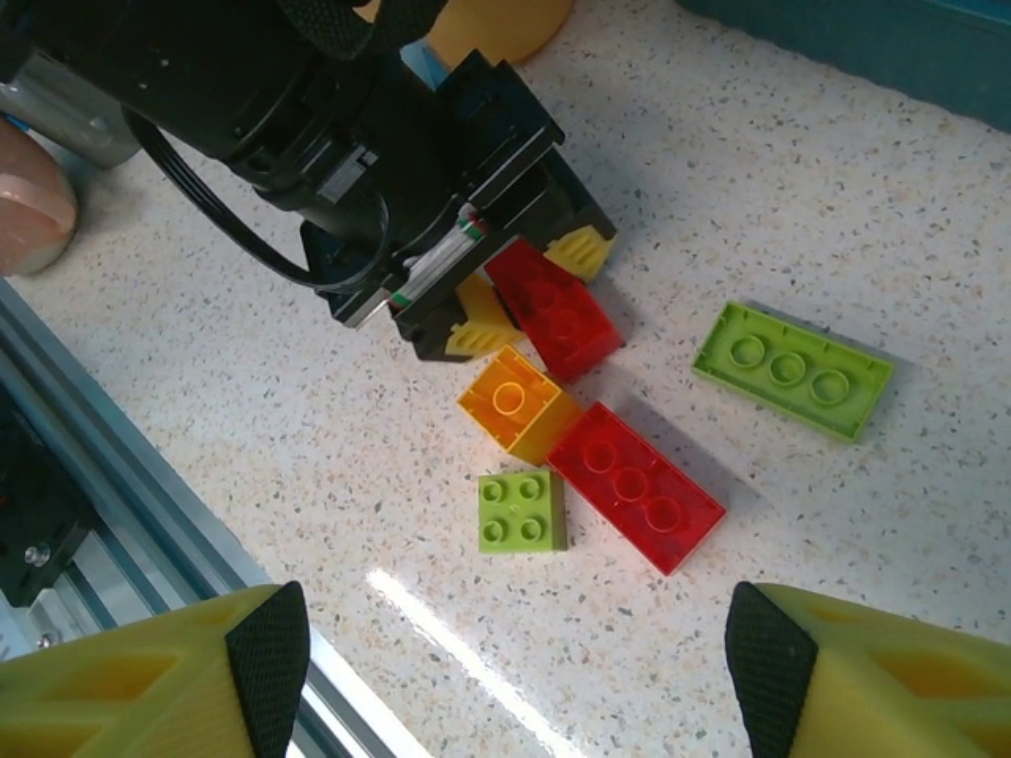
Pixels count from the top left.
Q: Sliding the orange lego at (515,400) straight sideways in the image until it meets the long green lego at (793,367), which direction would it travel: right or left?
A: right
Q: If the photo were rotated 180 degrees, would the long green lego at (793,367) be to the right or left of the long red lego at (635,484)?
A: left
